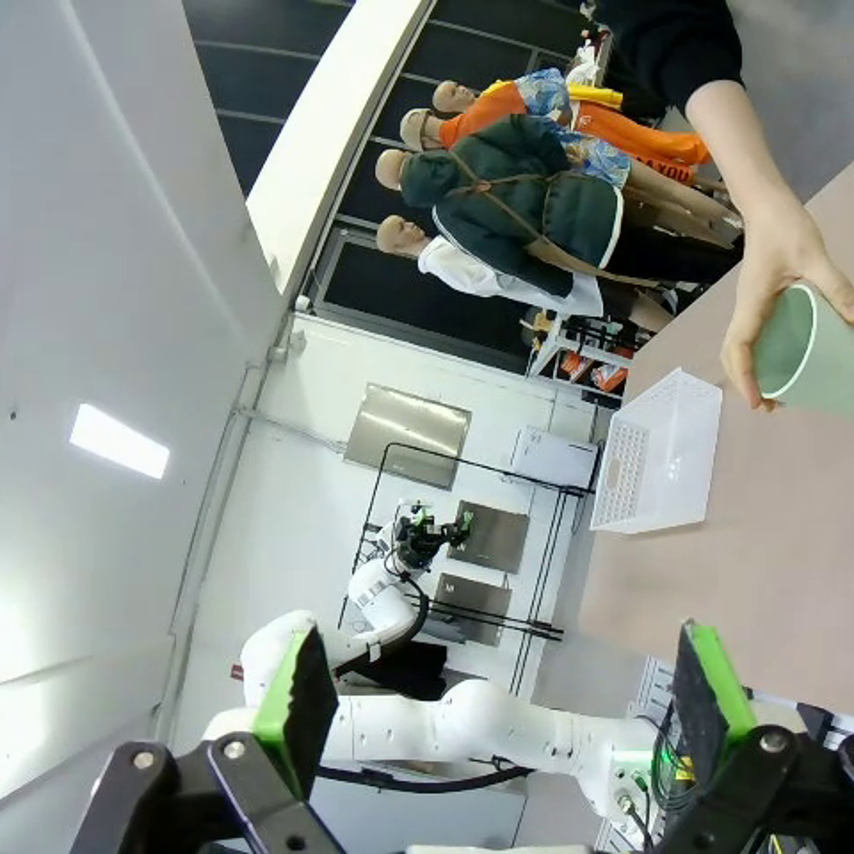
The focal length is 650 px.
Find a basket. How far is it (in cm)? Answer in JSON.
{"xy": [655, 481], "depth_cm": 102.9}
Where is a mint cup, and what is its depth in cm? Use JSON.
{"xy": [817, 363], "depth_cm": 40.1}
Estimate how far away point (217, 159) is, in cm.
247.3
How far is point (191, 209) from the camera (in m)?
2.40
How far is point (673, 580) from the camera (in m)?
0.88
